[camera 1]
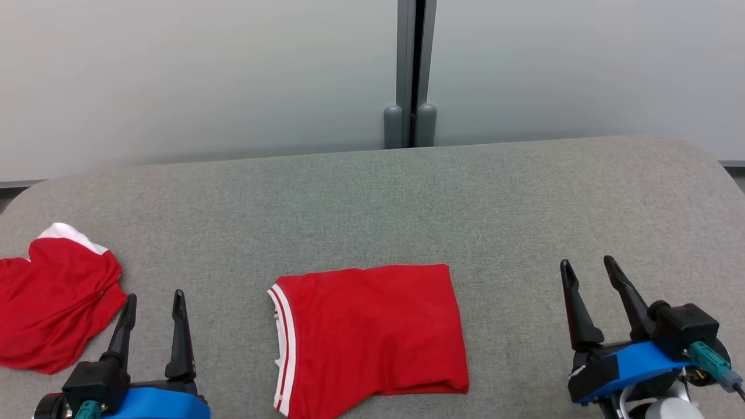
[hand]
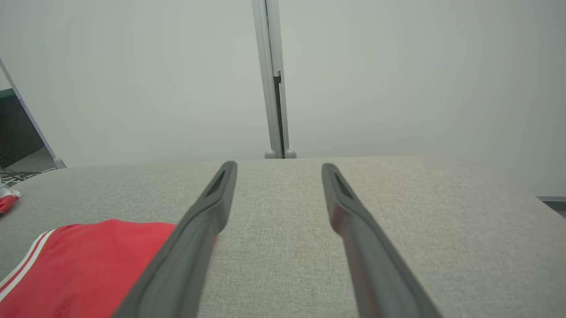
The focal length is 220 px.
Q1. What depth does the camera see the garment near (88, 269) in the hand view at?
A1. About 19.4 centimetres.

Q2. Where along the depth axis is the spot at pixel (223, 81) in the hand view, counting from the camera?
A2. About 66.6 centimetres.

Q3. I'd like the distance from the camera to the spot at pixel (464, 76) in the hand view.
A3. About 57.0 centimetres.

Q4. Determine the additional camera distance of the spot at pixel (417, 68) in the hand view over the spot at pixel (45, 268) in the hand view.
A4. About 37.7 centimetres.

